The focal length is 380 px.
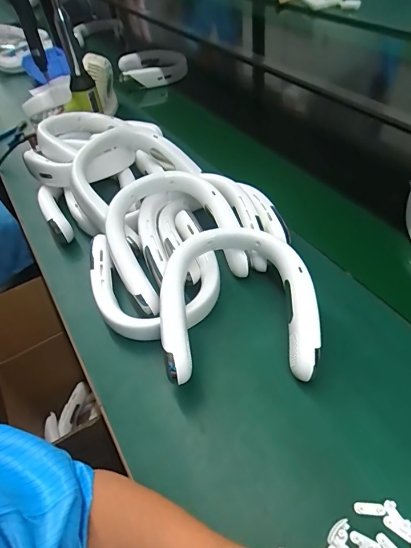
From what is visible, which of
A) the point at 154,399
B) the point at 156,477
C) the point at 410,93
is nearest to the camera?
the point at 156,477

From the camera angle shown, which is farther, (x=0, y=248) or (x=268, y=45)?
(x=268, y=45)

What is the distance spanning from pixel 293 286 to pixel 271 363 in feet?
0.335

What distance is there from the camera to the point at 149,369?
1.603 feet

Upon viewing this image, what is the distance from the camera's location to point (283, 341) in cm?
49.1

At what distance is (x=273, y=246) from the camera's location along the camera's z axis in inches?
20.53

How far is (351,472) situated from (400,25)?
164.3 cm

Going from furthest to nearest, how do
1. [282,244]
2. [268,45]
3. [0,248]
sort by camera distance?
[268,45], [0,248], [282,244]

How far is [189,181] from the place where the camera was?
0.587 m

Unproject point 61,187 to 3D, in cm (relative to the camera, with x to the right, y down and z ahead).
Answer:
(-26.8, -16.1, 70.0)

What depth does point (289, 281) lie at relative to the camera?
488 mm

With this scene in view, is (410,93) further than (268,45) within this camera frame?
No

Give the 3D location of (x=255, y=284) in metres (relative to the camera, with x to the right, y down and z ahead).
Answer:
(0.076, 0.016, 0.570)

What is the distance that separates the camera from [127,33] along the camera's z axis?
1.618 meters

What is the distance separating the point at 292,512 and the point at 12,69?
4.489 ft

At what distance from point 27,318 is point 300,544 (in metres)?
0.809

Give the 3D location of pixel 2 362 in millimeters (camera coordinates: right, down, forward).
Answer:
(-521, 228, 967)

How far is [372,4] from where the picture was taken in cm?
149.5

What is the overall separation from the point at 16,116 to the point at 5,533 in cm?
104.3

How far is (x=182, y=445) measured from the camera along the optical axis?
0.424m

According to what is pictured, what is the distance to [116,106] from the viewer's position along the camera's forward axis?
1041mm

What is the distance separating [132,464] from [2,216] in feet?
3.100

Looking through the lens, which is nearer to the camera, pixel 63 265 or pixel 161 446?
pixel 161 446
